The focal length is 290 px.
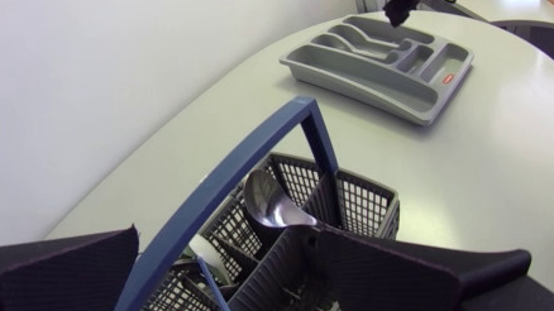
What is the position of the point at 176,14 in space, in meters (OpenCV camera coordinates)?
(-0.241, -0.361, 0.631)

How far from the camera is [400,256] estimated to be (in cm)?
6.2

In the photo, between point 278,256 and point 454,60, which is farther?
point 454,60

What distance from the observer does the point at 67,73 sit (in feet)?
1.576

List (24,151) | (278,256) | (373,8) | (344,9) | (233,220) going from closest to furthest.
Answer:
1. (278,256)
2. (233,220)
3. (24,151)
4. (373,8)
5. (344,9)

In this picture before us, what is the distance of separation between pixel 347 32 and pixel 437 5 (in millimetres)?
654

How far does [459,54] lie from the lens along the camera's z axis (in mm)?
511

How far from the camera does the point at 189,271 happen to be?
0.237 meters

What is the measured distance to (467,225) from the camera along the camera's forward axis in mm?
297

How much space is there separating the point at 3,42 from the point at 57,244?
62.2 centimetres

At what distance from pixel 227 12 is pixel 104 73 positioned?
1.267 ft

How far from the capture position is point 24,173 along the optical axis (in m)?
0.452

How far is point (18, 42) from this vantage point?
372 millimetres

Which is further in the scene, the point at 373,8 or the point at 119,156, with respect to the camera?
the point at 373,8

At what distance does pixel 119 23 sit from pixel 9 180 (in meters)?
0.444

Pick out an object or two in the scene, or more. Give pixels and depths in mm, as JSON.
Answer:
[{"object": "blue handle", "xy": [213, 196], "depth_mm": 152}]

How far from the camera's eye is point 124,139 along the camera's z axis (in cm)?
62.8

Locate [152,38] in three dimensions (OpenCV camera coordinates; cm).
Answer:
(-29.1, -28.8, 60.5)
